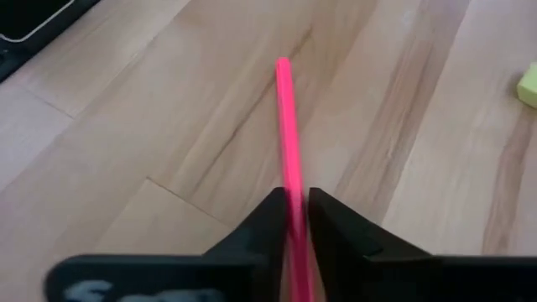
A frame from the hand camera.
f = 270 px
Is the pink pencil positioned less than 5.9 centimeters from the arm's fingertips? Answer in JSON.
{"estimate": true}
